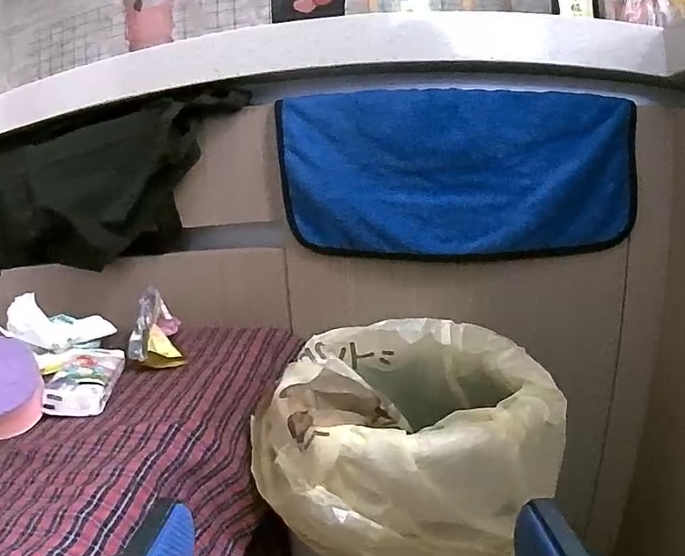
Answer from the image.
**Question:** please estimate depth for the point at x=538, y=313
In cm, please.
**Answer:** 54.0cm

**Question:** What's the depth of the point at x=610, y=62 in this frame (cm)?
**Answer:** 45.1cm

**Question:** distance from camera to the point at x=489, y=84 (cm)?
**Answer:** 51.3cm

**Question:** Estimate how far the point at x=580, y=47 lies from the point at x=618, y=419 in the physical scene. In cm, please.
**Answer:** 40.4cm

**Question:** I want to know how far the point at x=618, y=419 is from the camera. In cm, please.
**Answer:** 54.6cm

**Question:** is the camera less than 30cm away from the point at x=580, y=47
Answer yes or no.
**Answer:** No

